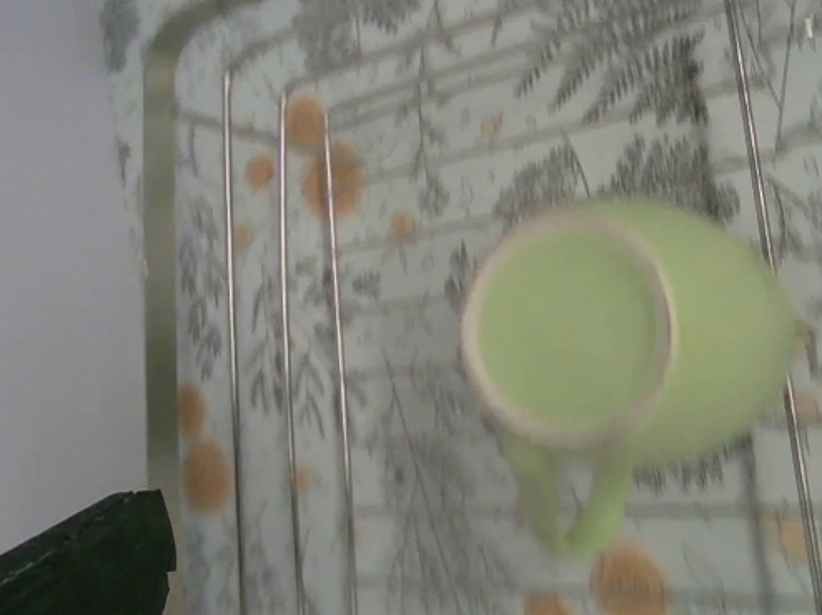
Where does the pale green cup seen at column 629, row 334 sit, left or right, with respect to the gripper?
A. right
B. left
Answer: A
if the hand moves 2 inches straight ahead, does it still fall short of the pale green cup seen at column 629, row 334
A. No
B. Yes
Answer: B
